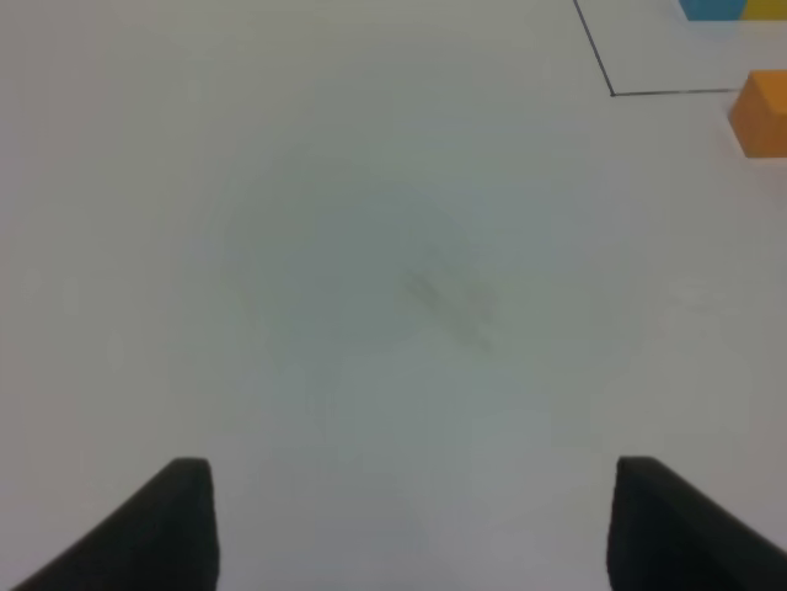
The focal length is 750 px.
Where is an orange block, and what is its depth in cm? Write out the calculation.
Position in the image: (758, 117)
Opposite edges: (758, 70), (758, 156)
Apparent size = 156 - 70 = 86 px
True size ≈ 5.5 cm
Depth = focal length × true size / apparent size = 750 × 5.5 / 86 = 48.0 cm
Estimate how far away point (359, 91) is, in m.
0.524
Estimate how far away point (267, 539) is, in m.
0.345
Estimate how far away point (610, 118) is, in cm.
51.4
